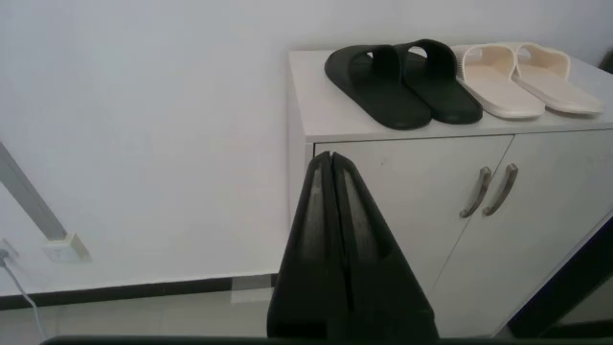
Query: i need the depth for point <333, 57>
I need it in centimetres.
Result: 39.2
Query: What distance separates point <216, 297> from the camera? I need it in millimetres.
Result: 876
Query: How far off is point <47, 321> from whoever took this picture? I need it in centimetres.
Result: 81.7
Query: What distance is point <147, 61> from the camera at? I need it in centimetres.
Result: 49.3
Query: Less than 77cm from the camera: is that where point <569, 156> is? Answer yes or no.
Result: Yes.
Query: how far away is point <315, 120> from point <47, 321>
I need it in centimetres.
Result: 95.9
